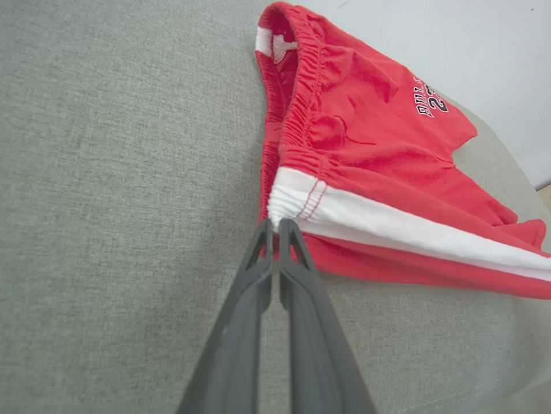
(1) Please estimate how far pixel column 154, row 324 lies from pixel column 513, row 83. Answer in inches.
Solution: 40 in.
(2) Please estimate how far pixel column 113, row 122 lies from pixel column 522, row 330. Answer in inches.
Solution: 15 in.
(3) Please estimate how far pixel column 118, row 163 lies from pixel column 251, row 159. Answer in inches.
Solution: 3 in.
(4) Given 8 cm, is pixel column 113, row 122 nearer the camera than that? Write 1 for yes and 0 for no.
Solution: 0
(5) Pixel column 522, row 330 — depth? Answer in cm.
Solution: 26 cm.
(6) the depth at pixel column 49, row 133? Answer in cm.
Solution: 12 cm.
